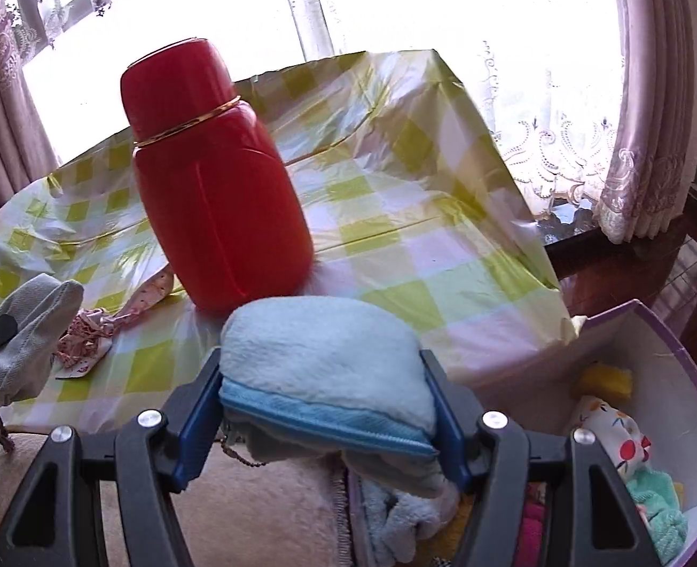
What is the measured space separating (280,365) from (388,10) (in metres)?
0.794

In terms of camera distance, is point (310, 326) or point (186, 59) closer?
point (310, 326)

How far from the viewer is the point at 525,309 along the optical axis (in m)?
0.227

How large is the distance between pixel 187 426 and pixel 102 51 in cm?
86.8

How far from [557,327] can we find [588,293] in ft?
3.192

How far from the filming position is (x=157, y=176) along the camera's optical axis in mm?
196

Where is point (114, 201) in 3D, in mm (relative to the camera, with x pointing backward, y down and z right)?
(-546, -169, -490)

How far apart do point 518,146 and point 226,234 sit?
0.962m

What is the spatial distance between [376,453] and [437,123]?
353 millimetres

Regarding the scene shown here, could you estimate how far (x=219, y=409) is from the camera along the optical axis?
93 mm

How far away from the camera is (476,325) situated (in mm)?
230

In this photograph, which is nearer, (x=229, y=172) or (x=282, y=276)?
(x=229, y=172)

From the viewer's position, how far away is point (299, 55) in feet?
2.127

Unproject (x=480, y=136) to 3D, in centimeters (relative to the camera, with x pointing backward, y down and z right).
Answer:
(-28.7, -14.5, 13.5)

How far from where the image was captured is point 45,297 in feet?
0.518

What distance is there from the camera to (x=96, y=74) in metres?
0.483

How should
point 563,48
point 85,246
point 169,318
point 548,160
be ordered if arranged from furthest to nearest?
point 548,160, point 563,48, point 85,246, point 169,318

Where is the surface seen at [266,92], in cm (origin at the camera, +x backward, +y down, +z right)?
(-55.6, -37.7, -15.6)

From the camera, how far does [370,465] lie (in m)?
0.087

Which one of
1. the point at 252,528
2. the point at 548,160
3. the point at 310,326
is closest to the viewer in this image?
the point at 310,326

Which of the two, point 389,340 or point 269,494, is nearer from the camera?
point 389,340

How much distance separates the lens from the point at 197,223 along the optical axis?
7.41 inches

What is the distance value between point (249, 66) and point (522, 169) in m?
0.863
